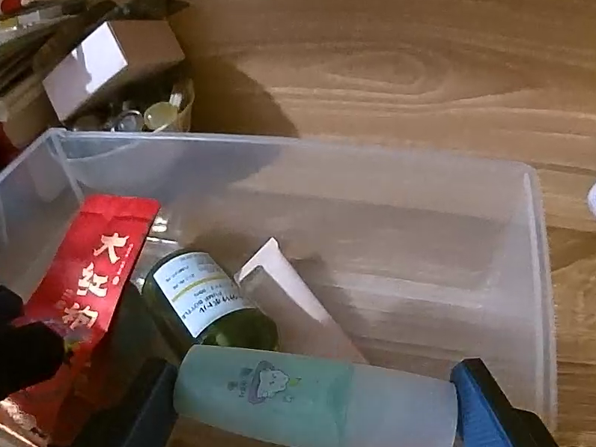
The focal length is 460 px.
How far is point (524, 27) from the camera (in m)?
0.232
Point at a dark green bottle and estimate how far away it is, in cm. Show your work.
Pixel: (189, 292)
Endpoints: (173, 346), (237, 285)
Span in pixels = √((237 − 173)² + (346 − 285)²) = 88 px
Actual span ≈ 3.5 cm
Depth = focal length × actual span / span in pixels = 460 × 3.5 / 88 = 18.3 cm
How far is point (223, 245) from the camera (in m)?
0.252
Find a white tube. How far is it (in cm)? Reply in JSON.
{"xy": [267, 275], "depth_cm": 22.3}
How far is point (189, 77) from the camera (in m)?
0.315
